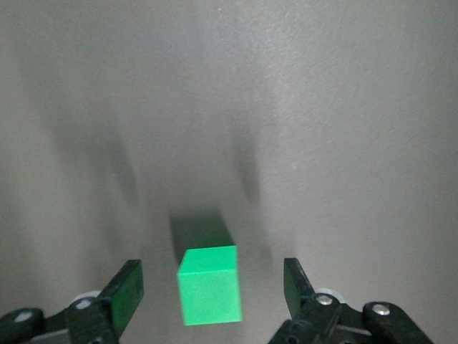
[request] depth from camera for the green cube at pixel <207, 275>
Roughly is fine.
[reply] 0.16 meters
